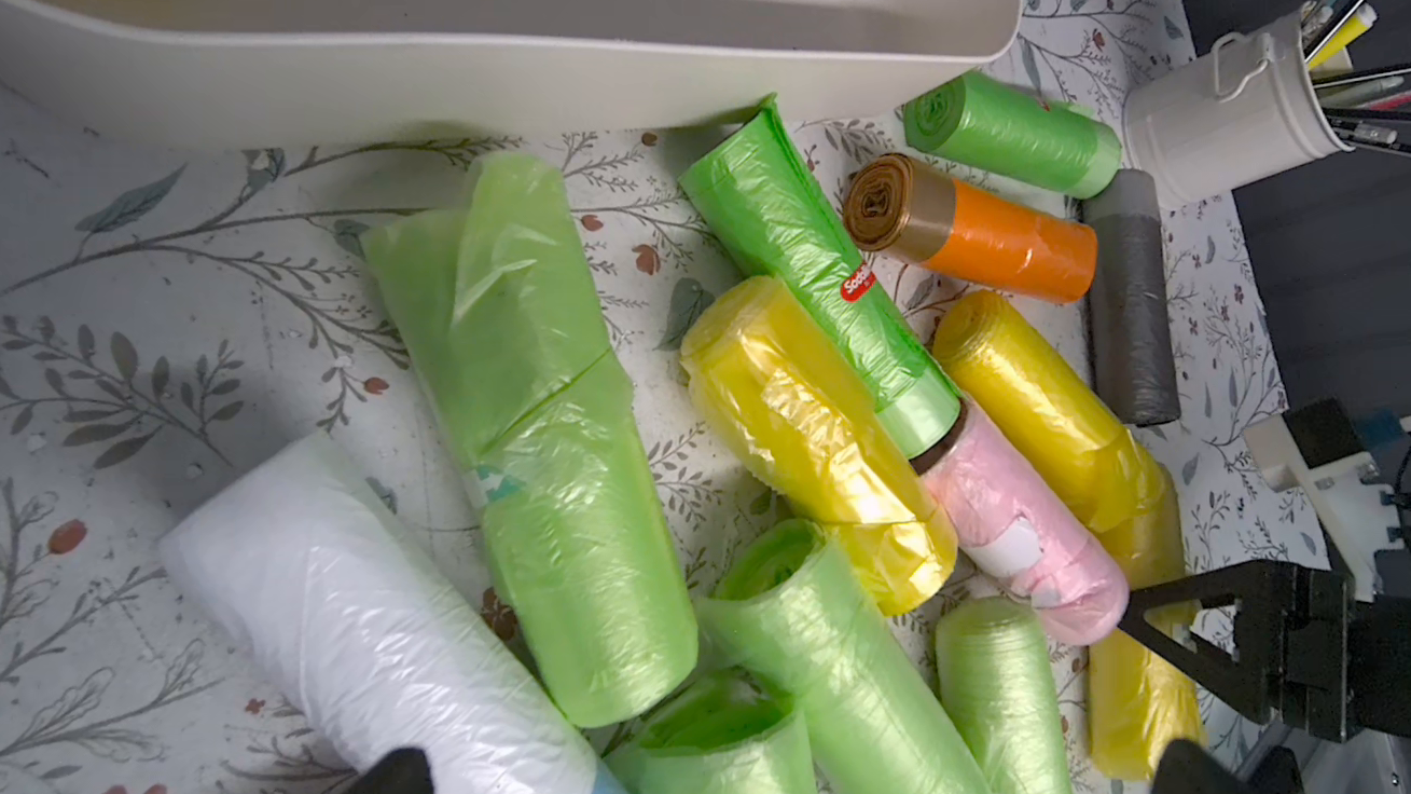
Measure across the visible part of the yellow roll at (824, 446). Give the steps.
Physical size: about 4.7 cm
Opposite edges: (774, 488), (874, 407)
Size in the image = sqrt((874 - 774)^2 + (488 - 407)^2) = 129 px
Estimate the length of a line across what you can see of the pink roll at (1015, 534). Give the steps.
Physical size: about 4.6 cm
Opposite edges: (979, 567), (1057, 497)
Size in the image = sqrt((1057 - 979)^2 + (567 - 497)^2) = 105 px
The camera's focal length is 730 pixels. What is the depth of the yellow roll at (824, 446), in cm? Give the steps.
Depth = focal length * physical size / size in the image = 730 * 4.7 / 129 = 26.6 cm
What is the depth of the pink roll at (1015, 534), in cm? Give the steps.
Depth = focal length * physical size / size in the image = 730 * 4.6 / 105 = 32.0 cm
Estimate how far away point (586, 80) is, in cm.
21.6
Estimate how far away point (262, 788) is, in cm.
19.1
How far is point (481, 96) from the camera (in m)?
0.208
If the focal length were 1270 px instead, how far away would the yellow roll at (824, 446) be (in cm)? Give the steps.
Depth = focal length * physical size / size in the image = 1270 * 4.7 / 129 = 46.3 cm
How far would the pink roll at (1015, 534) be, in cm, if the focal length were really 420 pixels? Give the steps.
Depth = focal length * physical size / size in the image = 420 * 4.6 / 105 = 18.4 cm
